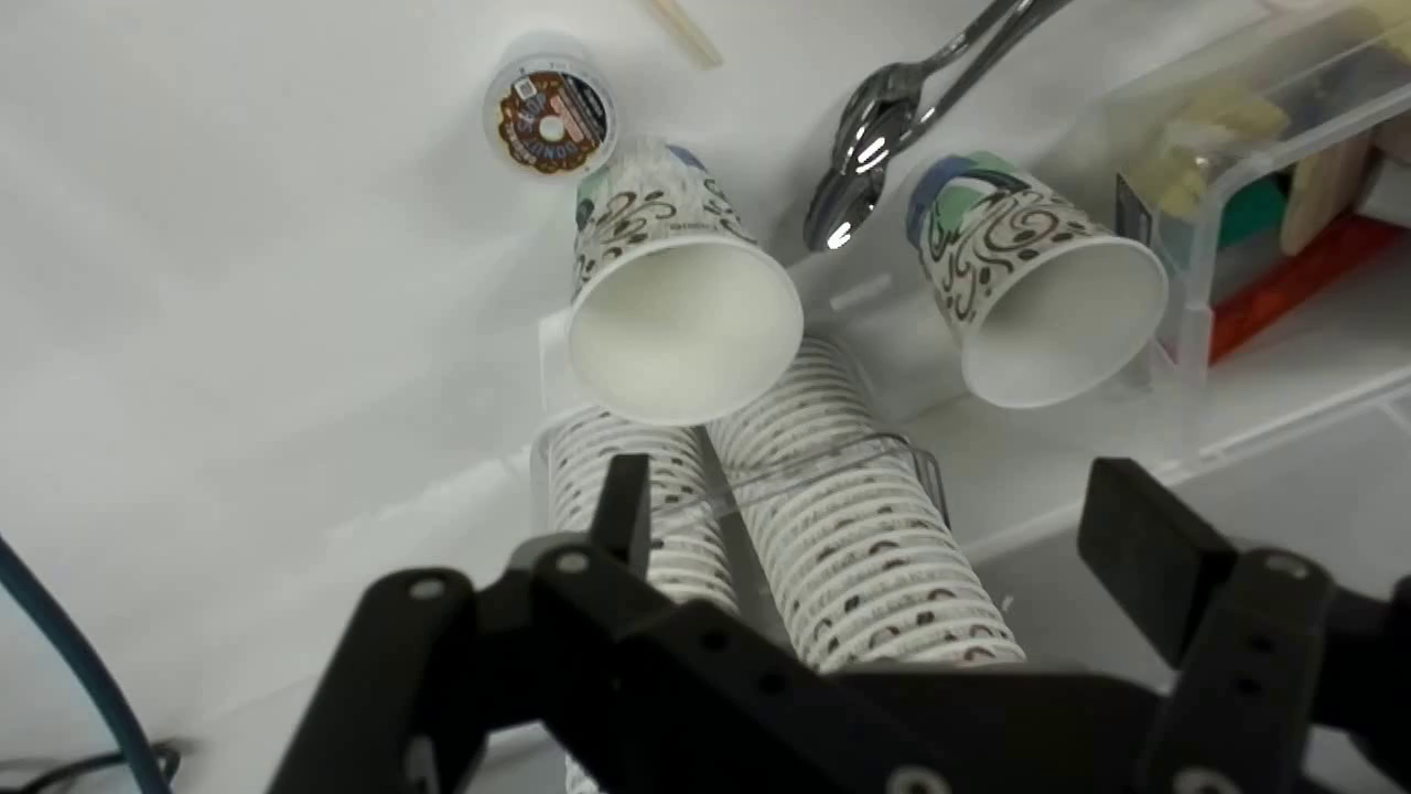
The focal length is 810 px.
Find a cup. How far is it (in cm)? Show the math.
Location: (1051, 288)
Edges: (907, 225), (1127, 362)
Size in the image = √((1127 − 907)² + (362 − 225)²) = 259 px
Physical size ≈ 11.6 cm
Depth = focal length × physical size ÷ size in the image = 810 × 11.6 ÷ 259 = 36.3 cm
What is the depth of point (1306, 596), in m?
0.107
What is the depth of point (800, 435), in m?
0.402
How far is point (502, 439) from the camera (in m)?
0.464
